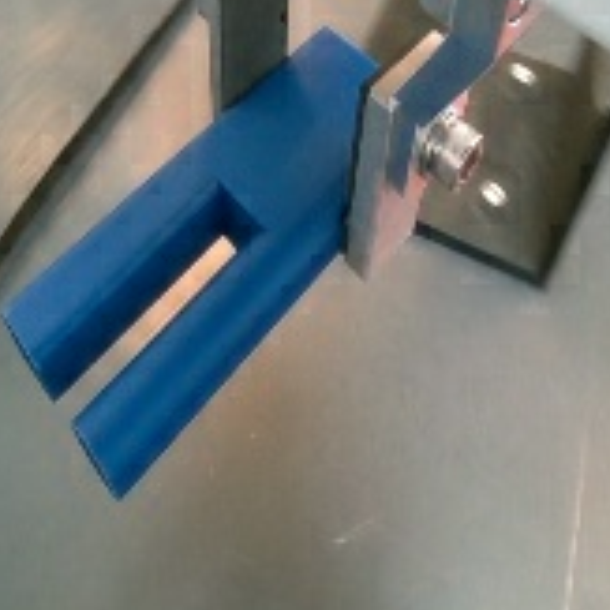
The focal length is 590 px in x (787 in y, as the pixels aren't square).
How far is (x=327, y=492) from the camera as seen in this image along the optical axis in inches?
8.60

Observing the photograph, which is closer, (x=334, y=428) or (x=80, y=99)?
(x=334, y=428)

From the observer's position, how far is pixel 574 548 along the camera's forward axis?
21.5 centimetres

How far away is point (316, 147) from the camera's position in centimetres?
14.7

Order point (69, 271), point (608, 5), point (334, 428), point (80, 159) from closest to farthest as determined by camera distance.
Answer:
point (608, 5) < point (69, 271) < point (334, 428) < point (80, 159)

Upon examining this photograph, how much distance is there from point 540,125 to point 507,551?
17.2cm

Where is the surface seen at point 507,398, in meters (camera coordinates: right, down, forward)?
(0.081, 0.028, 0.241)

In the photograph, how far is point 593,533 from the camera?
0.218m

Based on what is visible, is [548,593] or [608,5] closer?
[608,5]

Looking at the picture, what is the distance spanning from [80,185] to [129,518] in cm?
13.2

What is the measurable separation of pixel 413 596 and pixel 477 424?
0.194 ft

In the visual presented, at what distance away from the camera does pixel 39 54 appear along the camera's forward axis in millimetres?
272

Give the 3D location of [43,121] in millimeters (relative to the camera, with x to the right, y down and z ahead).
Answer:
(-125, -66, 270)

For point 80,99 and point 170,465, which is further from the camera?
point 80,99

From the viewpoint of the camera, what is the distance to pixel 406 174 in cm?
12.6

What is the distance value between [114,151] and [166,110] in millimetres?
34

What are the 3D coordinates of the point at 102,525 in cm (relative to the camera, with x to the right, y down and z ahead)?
(-7.2, 5.9, 20.6)

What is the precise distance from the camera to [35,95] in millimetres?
269

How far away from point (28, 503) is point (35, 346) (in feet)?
0.367

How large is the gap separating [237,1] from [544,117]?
222 millimetres

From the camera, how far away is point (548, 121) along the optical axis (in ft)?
1.013

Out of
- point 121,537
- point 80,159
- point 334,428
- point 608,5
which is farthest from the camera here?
point 80,159

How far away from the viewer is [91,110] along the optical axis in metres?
0.289
